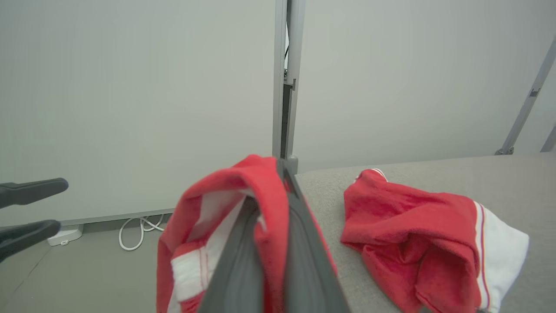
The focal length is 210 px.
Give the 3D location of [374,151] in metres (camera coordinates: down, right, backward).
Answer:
(-0.013, 0.389, -0.830)

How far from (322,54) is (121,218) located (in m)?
0.832

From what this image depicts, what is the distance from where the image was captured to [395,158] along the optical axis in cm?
87.0

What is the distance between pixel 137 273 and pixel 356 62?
2.955 ft

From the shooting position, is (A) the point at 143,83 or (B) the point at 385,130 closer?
(A) the point at 143,83

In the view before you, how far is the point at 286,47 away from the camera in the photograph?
59.3cm

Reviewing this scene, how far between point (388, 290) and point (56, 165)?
2.725 feet

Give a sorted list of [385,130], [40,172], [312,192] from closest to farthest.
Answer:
[312,192] → [40,172] → [385,130]

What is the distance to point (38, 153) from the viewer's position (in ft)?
1.818

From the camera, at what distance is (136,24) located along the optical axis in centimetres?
48.5

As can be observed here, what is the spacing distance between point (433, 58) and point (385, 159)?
0.392 metres

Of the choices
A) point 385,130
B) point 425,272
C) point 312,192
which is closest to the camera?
point 425,272

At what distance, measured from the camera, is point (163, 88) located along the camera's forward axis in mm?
561

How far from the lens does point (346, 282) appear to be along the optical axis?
0.759 feet

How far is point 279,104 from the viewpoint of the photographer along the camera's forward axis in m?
0.657

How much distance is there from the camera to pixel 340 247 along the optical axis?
0.886 ft

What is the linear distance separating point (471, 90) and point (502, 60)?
164mm

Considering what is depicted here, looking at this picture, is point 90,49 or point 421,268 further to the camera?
point 90,49

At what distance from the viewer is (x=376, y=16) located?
59.8 centimetres

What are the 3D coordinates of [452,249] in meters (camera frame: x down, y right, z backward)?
(0.075, 0.141, -0.163)

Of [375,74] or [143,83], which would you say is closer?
[143,83]

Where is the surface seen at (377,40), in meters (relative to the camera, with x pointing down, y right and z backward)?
(-0.347, 0.308, -0.630)

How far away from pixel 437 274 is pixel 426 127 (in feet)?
2.723
